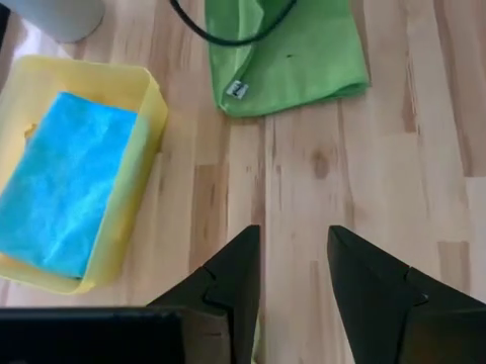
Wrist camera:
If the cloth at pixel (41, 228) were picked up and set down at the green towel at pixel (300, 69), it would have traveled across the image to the right.
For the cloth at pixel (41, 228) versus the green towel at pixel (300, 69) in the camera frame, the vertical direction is down.
